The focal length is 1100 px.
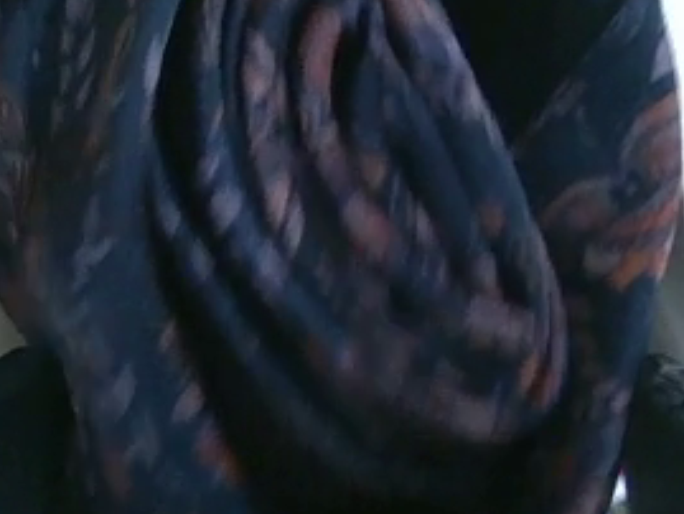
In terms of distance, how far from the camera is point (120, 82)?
0.111 m

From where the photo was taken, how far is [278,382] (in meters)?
0.119

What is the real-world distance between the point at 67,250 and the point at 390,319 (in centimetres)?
3.5

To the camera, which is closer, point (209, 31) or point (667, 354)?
point (209, 31)

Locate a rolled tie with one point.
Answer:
(359, 207)

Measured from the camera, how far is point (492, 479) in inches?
5.09

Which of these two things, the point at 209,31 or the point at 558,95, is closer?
the point at 209,31

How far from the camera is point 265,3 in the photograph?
0.378ft

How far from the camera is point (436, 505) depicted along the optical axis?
5.06 inches

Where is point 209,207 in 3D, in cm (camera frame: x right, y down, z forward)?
(-1.4, -0.5, 11.4)

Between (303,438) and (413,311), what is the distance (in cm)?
1.8

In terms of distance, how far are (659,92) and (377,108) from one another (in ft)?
0.119

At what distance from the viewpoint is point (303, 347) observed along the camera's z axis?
0.388 ft

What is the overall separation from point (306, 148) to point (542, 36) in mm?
44

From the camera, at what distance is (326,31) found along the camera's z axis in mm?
117

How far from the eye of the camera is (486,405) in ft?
0.400

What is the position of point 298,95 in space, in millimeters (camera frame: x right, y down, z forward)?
(-4, -17, 117)
